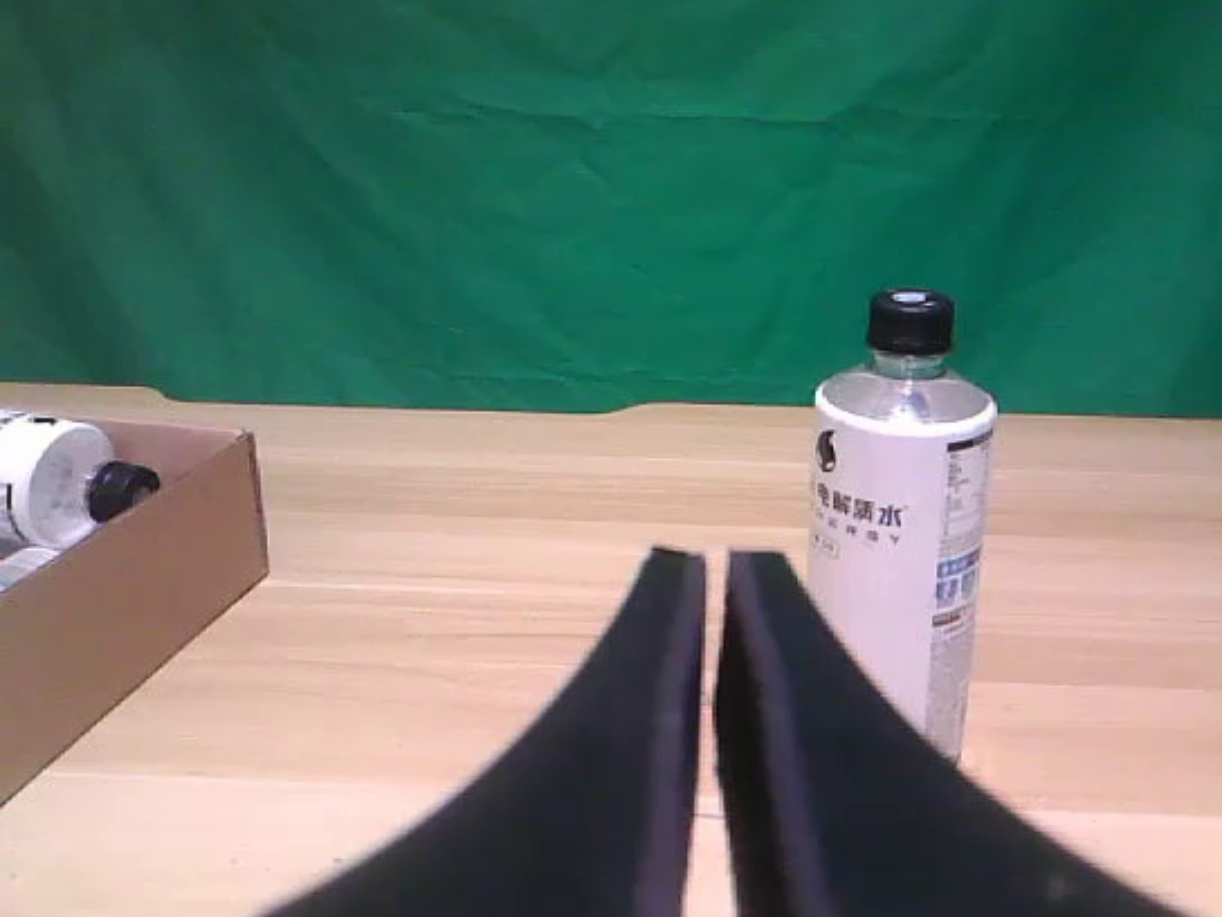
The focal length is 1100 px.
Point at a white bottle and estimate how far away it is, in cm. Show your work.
Position in the image: (906, 428)
Edge pixels: (813, 511), (983, 528)
Apparent size = √((983 - 813)² + (528 - 511)²) = 171 px
Physical size ≈ 6.1 cm
Distance from the camera = focal length · physical size / apparent size = 1100 · 6.1 / 171 = 39.2 cm
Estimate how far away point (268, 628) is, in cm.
52.7
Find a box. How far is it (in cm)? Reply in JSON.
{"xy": [97, 619], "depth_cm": 45.1}
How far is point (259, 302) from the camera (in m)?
0.842
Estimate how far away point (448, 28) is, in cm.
77.0
